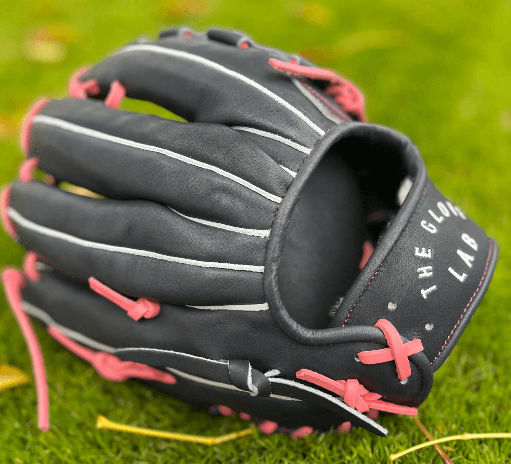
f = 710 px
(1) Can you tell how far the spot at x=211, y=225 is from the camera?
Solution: Approximately 40.3 cm.
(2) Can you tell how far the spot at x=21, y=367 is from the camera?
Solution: Approximately 51.4 cm.
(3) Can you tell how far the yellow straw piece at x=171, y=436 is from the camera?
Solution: Approximately 45.5 cm.
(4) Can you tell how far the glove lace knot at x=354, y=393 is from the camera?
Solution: Approximately 40.0 cm.
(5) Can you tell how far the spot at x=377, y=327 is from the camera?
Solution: Approximately 39.7 cm.
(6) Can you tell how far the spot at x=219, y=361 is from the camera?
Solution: Approximately 40.2 cm.
